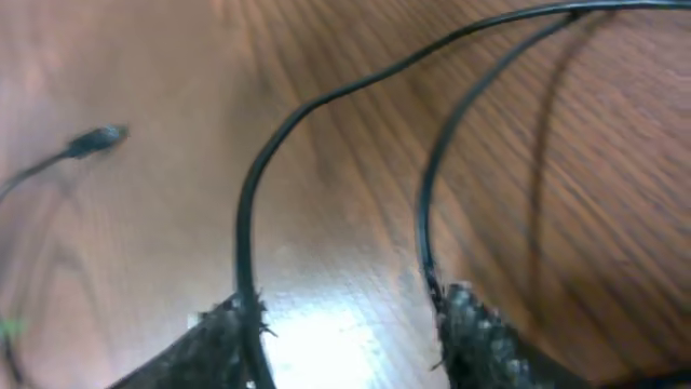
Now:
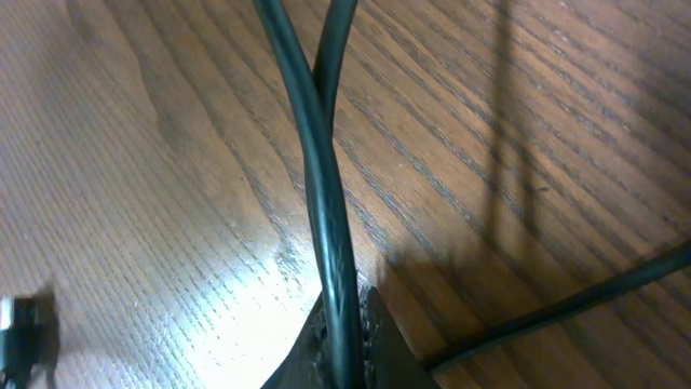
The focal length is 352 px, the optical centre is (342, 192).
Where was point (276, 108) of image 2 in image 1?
[410, 167]
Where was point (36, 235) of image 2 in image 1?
[211, 230]
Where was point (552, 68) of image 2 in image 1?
[640, 170]
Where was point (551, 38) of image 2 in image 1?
[642, 146]
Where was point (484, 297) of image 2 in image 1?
[564, 338]
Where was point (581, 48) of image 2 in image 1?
[668, 157]
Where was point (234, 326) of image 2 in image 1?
[356, 325]
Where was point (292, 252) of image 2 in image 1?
[408, 276]
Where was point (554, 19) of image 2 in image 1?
[646, 132]
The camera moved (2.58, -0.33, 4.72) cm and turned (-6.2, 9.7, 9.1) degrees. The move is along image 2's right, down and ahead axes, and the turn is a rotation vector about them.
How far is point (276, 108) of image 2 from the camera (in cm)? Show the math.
Match in image 1: (410, 167)
Lens distortion: small
Corrected for the turn = (410, 167) rotated by (6.2, -9.7, -9.1) degrees = (343, 123)
Parallax in x = 343 − 276 = 67 px
Pixels from centre = 343 − 342 = 1 px
Depth = (focal length × move right − pixels from centre × move ahead) / parallax = (352 × 2.58 − 1 × 4.72) / 67 = (908.16 − 4.72) / 67 = 903.44 / 67 = 13.5 cm
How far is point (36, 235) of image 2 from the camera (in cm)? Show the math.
Match in image 1: (211, 230)
Lens distortion: small
Corrected for the turn = (211, 230) rotated by (6.2, -9.7, -9.1) degrees = (145, 220)
Parallax in x = 145 − 36 = 109 px
Pixels from centre = 145 − 342 = -197 px
Depth = (focal length × move right − pixels from centre × move ahead) / parallax = (352 × 2.58 − (-197) × 4.72) / 109 = (908.16 − (-929.84)) / 109 = 1838 / 109 = 16.9 cm
